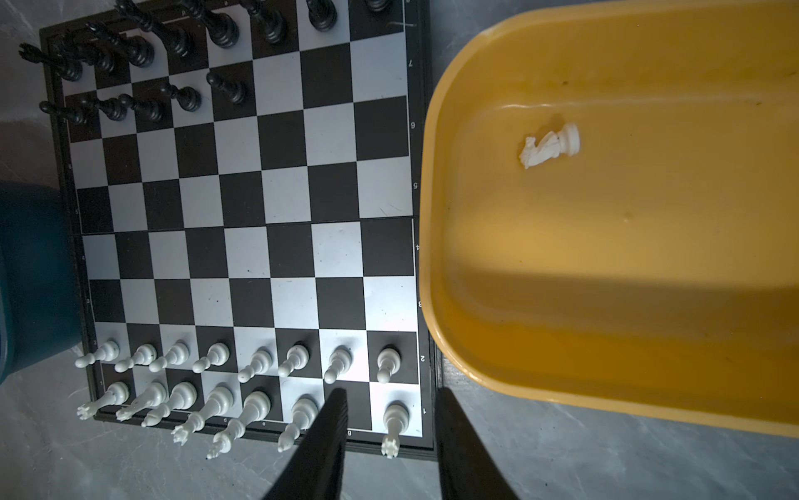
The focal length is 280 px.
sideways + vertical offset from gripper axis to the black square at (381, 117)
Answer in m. Left 0.003 m, up 0.074 m
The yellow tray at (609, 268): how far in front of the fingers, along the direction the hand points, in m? 0.089 m
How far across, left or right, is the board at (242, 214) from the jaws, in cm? Left 10.7 cm
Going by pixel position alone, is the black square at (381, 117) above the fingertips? Yes
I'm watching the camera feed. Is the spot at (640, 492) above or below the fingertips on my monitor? Below
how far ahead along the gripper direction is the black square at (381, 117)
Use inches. 5.3 in
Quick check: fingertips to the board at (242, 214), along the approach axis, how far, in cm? 13.4 cm
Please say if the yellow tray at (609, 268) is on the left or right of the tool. Right
